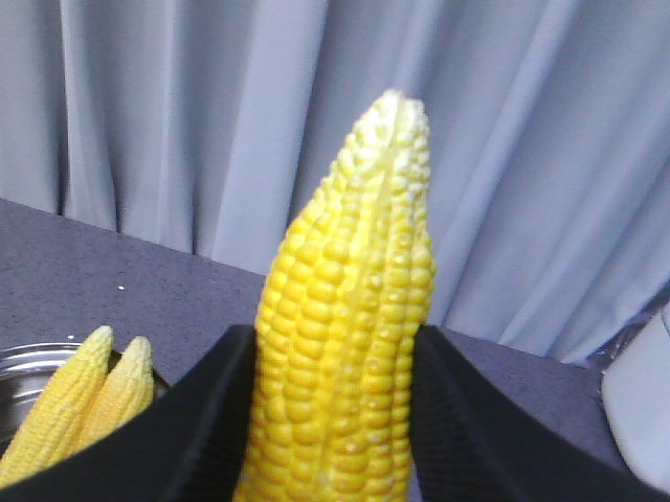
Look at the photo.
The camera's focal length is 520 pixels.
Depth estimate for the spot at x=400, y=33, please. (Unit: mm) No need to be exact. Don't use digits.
Five hundred fifty-three millimetres
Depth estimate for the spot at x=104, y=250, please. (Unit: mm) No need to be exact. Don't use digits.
Seven hundred ninety-three millimetres
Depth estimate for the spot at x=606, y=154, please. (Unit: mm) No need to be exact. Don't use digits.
Five hundred eighty-two millimetres
